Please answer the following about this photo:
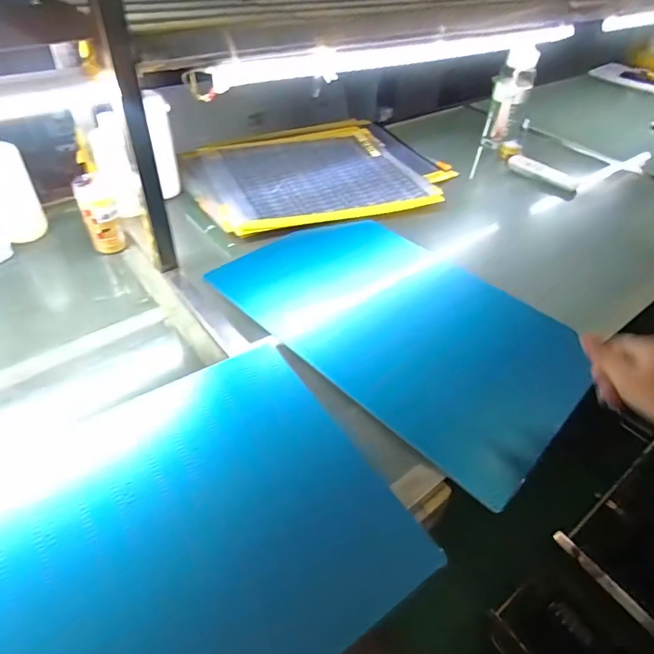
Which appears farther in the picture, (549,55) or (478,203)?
(549,55)

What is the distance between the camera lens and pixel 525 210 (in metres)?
1.274

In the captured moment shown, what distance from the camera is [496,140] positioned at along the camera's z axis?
1154mm

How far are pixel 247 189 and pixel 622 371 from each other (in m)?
0.707

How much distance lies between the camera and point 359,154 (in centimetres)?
106.1

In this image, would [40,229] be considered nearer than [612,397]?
No

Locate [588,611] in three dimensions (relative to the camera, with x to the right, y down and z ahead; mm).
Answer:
(364, 397, 632)

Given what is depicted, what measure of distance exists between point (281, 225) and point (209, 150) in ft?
1.100

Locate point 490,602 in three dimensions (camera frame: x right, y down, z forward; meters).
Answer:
(0.323, 0.545, 0.897)

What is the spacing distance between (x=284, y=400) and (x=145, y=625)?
0.250 meters

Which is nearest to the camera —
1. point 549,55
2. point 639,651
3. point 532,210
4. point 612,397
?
point 612,397

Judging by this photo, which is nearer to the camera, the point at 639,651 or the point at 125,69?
the point at 125,69

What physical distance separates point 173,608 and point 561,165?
1.342 m

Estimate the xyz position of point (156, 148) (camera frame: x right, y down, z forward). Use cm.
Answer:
(-30.4, -31.8, 80.7)

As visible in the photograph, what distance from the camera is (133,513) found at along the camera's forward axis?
0.443m

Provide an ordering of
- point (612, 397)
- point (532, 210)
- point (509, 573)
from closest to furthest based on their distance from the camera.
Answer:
point (612, 397) → point (509, 573) → point (532, 210)

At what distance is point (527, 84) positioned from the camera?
100.0 cm

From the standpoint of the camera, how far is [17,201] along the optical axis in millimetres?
701

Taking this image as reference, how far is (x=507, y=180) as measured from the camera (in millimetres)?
1252

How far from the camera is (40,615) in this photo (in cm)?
38.4

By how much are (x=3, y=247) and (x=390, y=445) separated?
2.194 ft

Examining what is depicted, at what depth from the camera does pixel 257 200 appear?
33.99 inches

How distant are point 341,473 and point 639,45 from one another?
2025 mm
